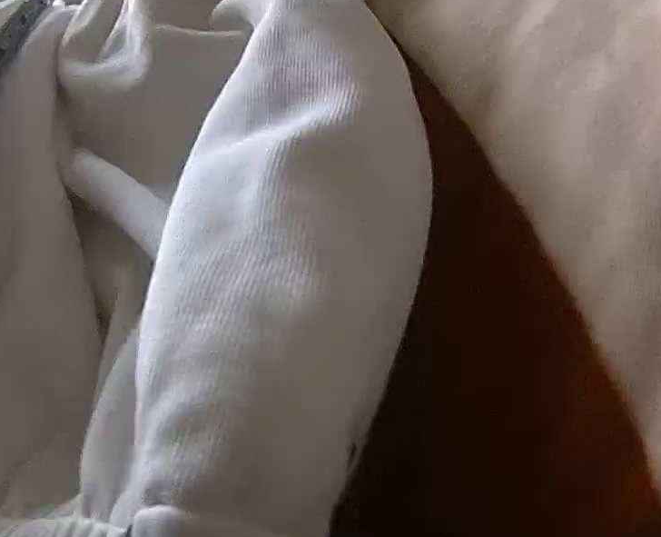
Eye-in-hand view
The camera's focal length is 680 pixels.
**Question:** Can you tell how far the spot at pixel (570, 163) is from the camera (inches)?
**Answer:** Estimated at 7.9 inches.

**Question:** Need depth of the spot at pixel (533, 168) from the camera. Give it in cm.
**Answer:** The camera is 21.0 centimetres from the spot at pixel (533, 168).

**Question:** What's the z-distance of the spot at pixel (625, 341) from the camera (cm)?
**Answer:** The spot at pixel (625, 341) sits about 16.2 centimetres away.

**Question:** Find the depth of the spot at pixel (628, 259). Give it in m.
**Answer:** That's 0.171 metres.

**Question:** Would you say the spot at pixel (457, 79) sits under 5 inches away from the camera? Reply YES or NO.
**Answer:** NO

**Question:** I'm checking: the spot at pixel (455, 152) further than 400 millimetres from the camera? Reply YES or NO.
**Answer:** NO

